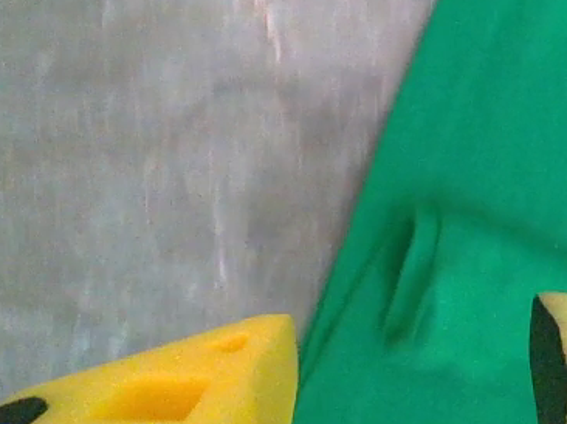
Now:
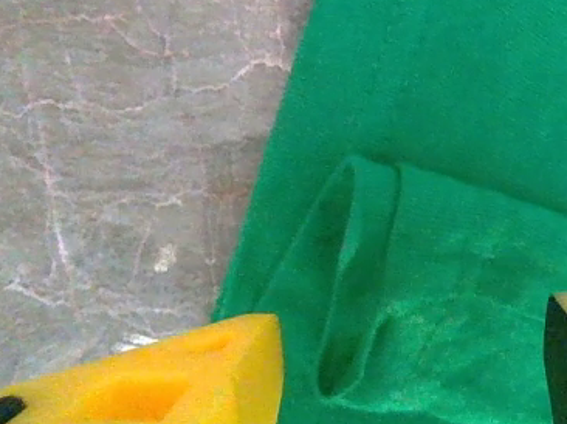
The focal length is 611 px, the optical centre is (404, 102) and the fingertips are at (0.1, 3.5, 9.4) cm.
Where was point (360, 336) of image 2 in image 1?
[410, 316]
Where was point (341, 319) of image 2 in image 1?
[398, 307]
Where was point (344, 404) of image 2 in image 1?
[398, 364]
